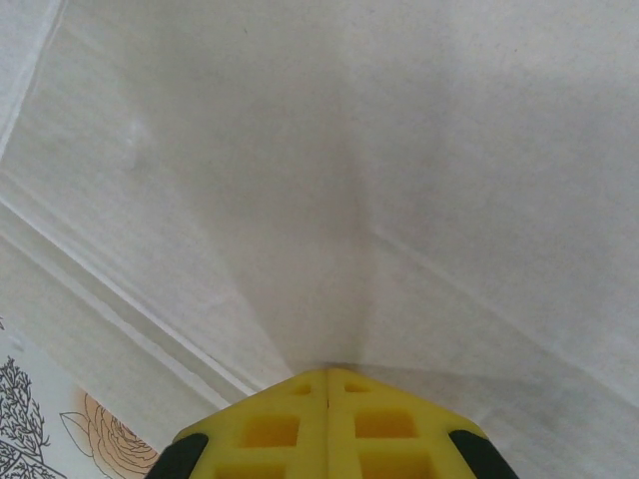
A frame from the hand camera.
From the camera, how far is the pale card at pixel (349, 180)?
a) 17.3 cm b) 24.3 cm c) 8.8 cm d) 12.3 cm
c
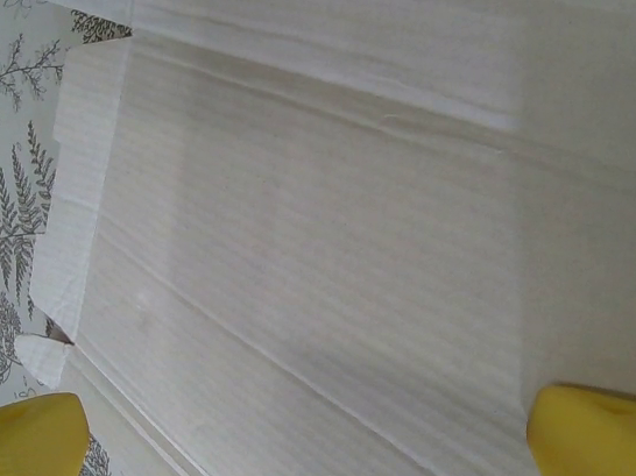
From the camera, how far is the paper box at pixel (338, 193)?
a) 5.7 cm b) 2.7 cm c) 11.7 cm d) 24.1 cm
c
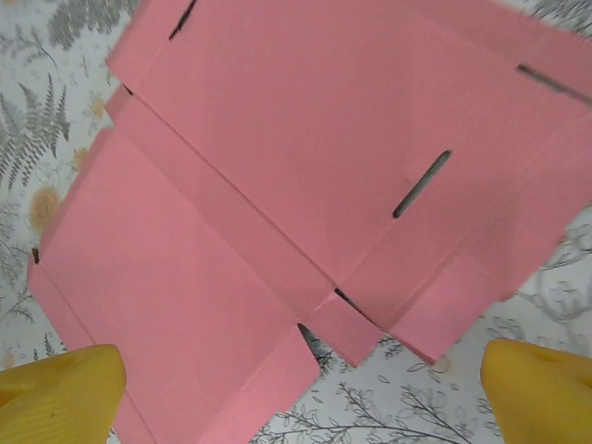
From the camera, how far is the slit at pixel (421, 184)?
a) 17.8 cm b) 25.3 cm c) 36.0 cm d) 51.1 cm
a
